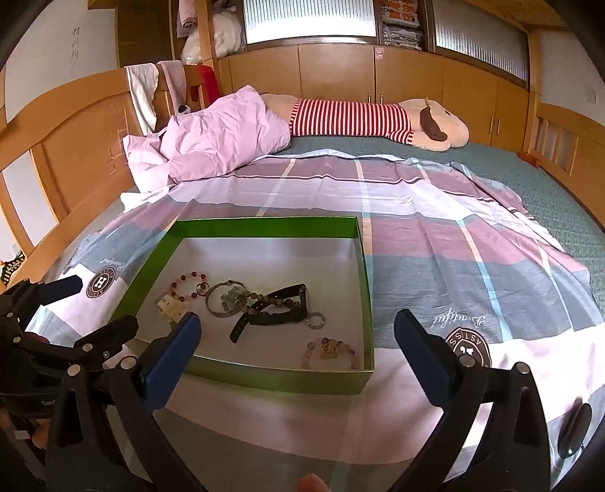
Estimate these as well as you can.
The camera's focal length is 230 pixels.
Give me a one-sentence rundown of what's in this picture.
Black gripper fingers reach over a bed with a plaid cover, where a green-edged box holds bracelets and a watch-like band, with a pink bundle of fabric and a striped plush toy behind.
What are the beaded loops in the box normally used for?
Wearing on the wrist as jewelry
Which is nearer in depth, pixel (435, 355) or pixel (349, 404)?
Pixel (435, 355).
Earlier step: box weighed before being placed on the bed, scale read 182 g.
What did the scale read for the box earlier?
182 g
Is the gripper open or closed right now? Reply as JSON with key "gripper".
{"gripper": "open"}
